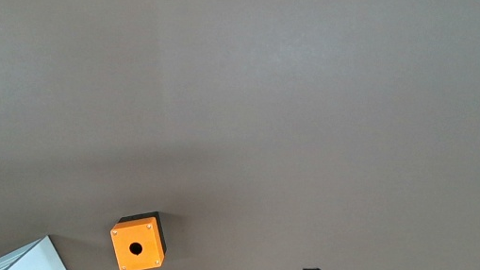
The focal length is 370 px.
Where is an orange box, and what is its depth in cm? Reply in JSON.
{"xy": [138, 240], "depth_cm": 60.6}
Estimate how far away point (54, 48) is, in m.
0.625
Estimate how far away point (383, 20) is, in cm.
60.5
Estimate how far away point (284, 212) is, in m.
0.657
